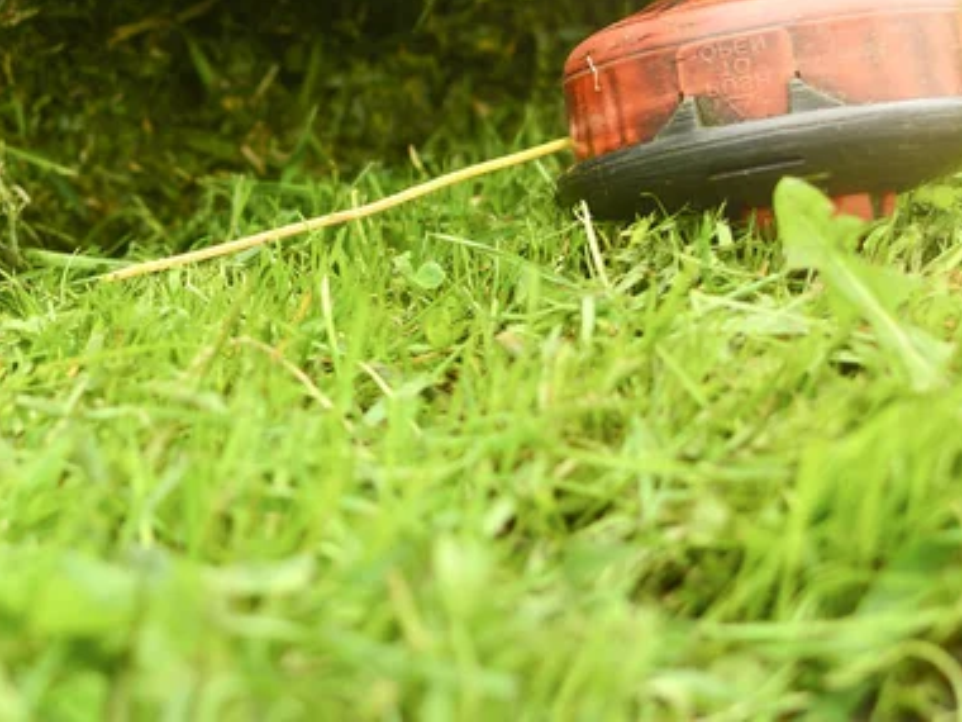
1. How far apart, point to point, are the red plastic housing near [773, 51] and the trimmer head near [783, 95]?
12 mm
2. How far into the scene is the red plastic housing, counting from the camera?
457 mm
